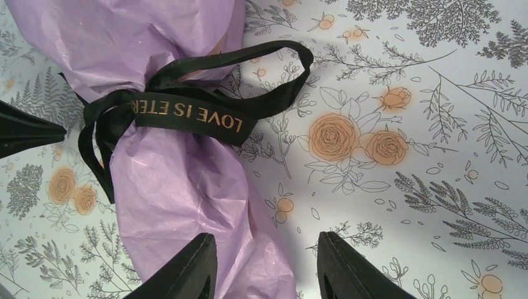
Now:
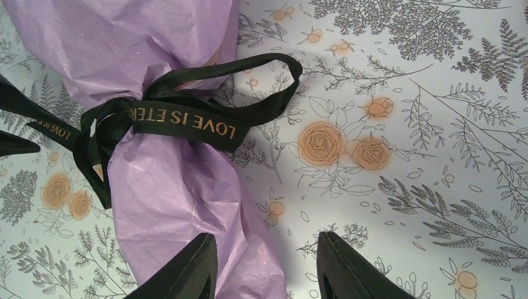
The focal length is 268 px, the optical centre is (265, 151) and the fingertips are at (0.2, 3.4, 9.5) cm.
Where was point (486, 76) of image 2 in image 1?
[516, 62]
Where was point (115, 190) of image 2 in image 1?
[118, 186]
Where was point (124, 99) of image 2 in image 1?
[126, 91]
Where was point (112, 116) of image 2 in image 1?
[114, 109]
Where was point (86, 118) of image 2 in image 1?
[89, 111]
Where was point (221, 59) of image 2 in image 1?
[226, 48]
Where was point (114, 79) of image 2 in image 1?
[115, 70]
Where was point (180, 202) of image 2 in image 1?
[184, 199]
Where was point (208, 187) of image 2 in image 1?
[214, 183]
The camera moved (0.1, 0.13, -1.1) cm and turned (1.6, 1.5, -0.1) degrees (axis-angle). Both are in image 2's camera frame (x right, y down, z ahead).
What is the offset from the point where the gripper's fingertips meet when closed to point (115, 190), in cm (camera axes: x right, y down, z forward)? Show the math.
Match in image 1: (118, 186)
Lens distortion: small
Without the rotation = (118, 186) rotated by (-1.6, -1.5, 0.1) degrees = (108, 194)
Shift in x = 108 - 115 = -7 px, too small to triangulate
Estimated depth ~ 19.5 cm
Right of the camera = (x - centre x) * depth / focal length = (115 - 265) * 19.5 / 268 = -10.9 cm
Down from the camera = (y - centre y) * depth / focal length = (190 - 151) * 19.5 / 268 = 2.8 cm
From the fingertips = (right, down, depth) - fingertips = (-10.9, 2.8, 19.5) - (0.2, 3.4, 9.5) = (-11.1, -0.6, 10.0) cm
Between the fingers? no
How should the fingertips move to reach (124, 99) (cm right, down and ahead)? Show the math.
Match in image 1: (126, 91)
Lens distortion: small
Without the rotation = (126, 91) rotated by (-1.6, -1.5, 0.1) degrees = (118, 98)
Shift in x = 118 - 124 = -6 px, too small to triangulate
Estimated depth ~ 21.4 cm
Right of the camera = (x - centre x) * depth / focal length = (124 - 265) * 21.4 / 268 = -11.3 cm
Down from the camera = (y - centre y) * depth / focal length = (99 - 151) * 21.4 / 268 = -4.2 cm
From the fingertips = (right, down, depth) - fingertips = (-11.3, -4.2, 21.4) - (0.2, 3.4, 9.5) = (-11.5, -7.6, 11.9) cm
Between the fingers? no
